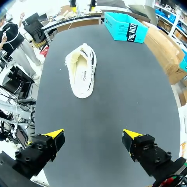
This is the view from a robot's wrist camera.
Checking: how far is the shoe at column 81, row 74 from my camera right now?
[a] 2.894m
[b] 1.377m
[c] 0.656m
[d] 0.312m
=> [d] 0.312m
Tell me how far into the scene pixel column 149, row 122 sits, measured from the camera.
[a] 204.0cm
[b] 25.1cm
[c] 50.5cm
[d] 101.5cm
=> [b] 25.1cm
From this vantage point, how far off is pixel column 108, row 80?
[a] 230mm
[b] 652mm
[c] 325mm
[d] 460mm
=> [c] 325mm
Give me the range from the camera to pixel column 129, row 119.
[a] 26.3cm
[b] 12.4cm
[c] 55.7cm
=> [a] 26.3cm
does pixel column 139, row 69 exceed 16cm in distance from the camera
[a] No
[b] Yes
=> [b] Yes
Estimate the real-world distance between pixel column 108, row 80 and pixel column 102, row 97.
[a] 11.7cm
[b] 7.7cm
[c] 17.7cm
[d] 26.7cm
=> [b] 7.7cm
